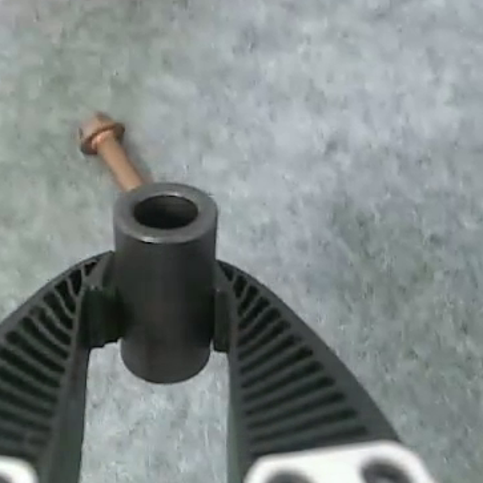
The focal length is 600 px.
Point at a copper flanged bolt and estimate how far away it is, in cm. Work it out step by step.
Pixel: (100, 135)
Opposite edges: (86, 122), (139, 173)
Apparent size = √((139 - 86)² + (173 - 122)²) = 74 px
True size ≈ 3.0 cm
Distance from the camera = focal length · true size / apparent size = 600 · 3.0 / 74 = 24.3 cm
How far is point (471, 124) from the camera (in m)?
0.24
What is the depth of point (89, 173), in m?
0.26
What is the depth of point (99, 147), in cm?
24.7
